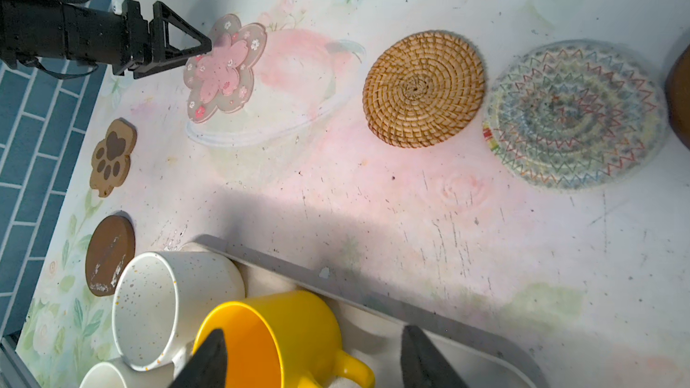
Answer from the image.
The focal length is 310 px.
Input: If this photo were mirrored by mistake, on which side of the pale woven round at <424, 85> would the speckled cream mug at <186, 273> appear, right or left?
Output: right
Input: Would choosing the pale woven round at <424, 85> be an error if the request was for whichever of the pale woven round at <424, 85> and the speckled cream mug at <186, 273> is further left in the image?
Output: yes
